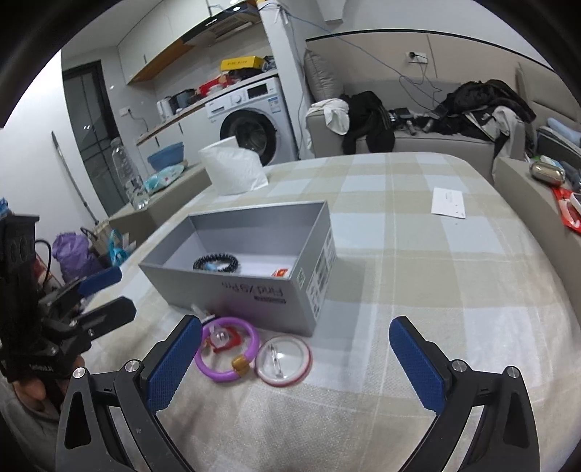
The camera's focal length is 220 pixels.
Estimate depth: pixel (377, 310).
16.8 cm, roughly.
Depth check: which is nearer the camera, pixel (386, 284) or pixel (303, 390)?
Pixel (303, 390) is closer.
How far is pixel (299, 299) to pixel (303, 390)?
That's roughly 6.4 cm.
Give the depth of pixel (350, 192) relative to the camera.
Around 34.5 cm.
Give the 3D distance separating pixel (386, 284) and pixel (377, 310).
Around 2.9 cm, point to point.
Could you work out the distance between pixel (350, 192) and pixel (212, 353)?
Close to 30.0 cm.
